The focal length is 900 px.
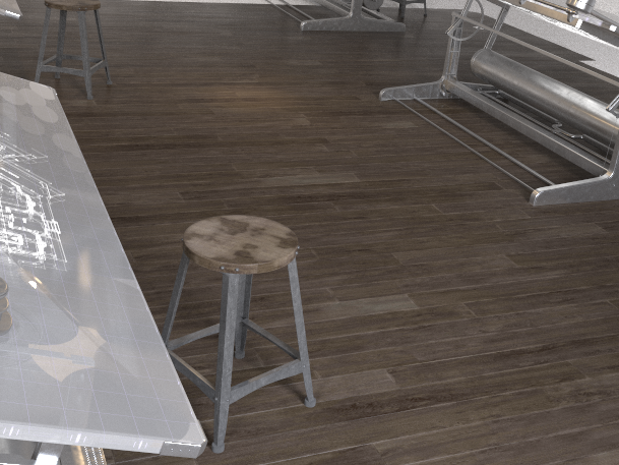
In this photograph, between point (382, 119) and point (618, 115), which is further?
point (382, 119)

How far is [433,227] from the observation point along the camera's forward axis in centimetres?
395

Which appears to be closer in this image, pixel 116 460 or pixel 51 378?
pixel 51 378

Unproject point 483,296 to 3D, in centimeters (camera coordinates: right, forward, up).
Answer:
(66, 339, -24)

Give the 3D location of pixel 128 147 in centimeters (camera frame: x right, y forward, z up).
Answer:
(-90, 453, 43)

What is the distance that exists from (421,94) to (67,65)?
2292mm

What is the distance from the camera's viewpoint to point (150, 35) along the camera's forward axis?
22.3 ft

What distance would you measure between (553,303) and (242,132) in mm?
2142

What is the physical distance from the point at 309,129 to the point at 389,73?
5.11 ft

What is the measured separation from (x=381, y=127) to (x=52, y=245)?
3443 millimetres

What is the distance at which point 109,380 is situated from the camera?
1.55 metres

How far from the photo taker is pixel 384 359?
115 inches

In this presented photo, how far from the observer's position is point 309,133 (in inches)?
196

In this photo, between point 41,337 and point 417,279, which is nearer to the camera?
point 41,337

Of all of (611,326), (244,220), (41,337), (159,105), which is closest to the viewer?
(41,337)

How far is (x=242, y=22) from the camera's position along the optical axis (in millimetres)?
7518

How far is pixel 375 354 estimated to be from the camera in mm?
2954

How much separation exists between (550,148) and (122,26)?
3642 millimetres

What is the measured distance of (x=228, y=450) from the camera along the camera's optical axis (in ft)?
8.08

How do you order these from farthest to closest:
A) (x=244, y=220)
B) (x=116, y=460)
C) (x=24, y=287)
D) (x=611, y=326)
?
(x=611, y=326), (x=244, y=220), (x=116, y=460), (x=24, y=287)

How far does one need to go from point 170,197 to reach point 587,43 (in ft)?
18.0

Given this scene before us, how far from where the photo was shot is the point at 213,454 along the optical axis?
244 centimetres

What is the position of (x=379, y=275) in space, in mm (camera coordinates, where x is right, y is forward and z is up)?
(271, 3478, -164)
